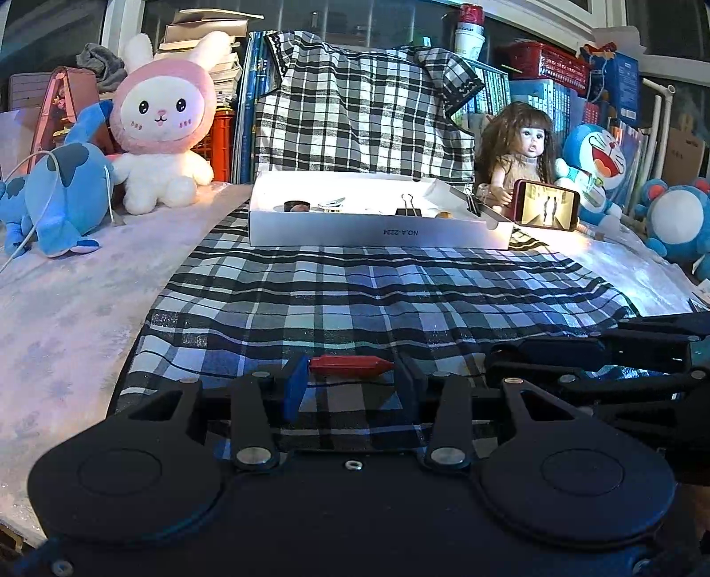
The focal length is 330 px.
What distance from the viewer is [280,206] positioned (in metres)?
0.437

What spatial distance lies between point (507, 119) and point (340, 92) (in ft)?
1.010

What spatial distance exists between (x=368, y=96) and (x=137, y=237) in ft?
1.434

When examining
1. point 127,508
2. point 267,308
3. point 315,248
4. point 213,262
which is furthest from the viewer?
point 315,248

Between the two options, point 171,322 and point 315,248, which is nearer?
point 171,322

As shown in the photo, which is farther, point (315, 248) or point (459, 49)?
point (459, 49)

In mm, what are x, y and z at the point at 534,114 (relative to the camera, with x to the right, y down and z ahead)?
(337, -304, 493)

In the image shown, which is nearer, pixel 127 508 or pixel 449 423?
pixel 127 508

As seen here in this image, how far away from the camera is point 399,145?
55.1 centimetres

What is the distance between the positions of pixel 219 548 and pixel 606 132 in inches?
33.60

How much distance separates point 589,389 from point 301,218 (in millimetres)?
272

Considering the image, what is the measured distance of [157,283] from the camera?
0.238 metres

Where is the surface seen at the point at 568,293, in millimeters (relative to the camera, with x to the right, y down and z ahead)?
(222, 15, 288)

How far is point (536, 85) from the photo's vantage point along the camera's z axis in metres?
0.598

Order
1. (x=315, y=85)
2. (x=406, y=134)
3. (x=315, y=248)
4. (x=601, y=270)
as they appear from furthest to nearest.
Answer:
(x=406, y=134) > (x=315, y=85) > (x=601, y=270) > (x=315, y=248)

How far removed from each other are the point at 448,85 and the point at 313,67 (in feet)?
0.798

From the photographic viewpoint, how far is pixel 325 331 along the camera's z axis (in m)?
0.206

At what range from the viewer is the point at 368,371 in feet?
0.558

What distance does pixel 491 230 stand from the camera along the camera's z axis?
0.358m

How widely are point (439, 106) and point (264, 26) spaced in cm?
54.9

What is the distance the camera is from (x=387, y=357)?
18.9 centimetres

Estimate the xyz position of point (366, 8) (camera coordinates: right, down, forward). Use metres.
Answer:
(0.039, -0.737, 0.681)

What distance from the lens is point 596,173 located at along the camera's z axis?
0.541 meters
